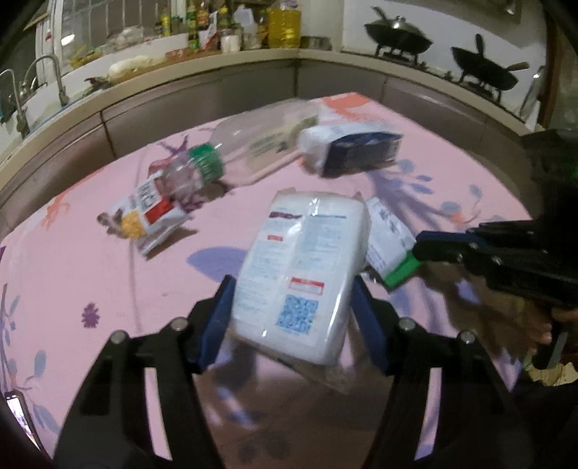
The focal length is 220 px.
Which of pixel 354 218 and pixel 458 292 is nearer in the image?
pixel 354 218

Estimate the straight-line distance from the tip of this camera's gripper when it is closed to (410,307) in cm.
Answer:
10.1

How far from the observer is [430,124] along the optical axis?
582 millimetres

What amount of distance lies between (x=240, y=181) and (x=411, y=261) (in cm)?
18.9

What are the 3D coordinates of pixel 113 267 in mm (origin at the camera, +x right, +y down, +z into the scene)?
(-170, 36, 159)

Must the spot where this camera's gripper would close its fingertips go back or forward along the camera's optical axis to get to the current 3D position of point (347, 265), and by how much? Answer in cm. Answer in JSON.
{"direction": "back", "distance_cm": 2.7}

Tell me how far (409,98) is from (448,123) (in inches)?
6.13

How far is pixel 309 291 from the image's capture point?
9.9 cm

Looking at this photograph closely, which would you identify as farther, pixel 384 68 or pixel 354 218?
pixel 384 68

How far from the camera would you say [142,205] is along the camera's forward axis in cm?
16.0

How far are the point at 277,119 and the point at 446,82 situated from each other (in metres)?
0.643

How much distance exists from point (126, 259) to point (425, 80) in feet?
2.737

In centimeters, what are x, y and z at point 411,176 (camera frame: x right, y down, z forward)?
(16.1, -7.1, 26.5)

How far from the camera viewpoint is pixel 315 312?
0.092m

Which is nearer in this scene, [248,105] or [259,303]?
[259,303]

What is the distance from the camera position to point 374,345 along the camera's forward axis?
0.072 meters

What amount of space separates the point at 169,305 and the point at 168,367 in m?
0.109

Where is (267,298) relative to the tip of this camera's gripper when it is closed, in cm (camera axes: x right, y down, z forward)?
(-1.2, -0.2, -2.8)

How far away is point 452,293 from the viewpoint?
15.9cm

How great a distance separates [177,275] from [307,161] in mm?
185

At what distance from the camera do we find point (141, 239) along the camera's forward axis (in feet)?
0.514

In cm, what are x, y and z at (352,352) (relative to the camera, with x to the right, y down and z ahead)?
(4.1, 8.4, 13.2)

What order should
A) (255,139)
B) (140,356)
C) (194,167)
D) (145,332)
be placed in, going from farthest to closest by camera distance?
(255,139) > (194,167) > (145,332) > (140,356)

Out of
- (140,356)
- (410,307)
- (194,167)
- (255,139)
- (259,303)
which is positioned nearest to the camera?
(140,356)

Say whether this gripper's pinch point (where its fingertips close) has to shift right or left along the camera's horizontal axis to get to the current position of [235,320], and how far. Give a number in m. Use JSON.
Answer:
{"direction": "left", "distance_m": 0.028}

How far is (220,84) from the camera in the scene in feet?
1.822

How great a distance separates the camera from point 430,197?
0.240 metres
